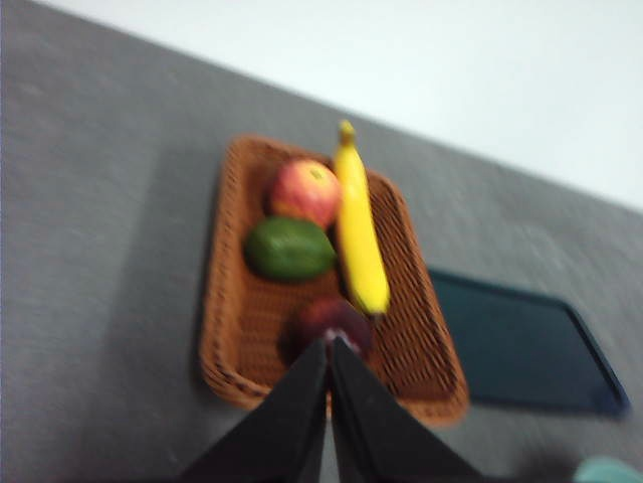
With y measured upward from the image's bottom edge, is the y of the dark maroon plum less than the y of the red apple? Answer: yes
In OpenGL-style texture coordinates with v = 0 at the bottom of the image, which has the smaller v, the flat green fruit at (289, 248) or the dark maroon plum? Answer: the dark maroon plum
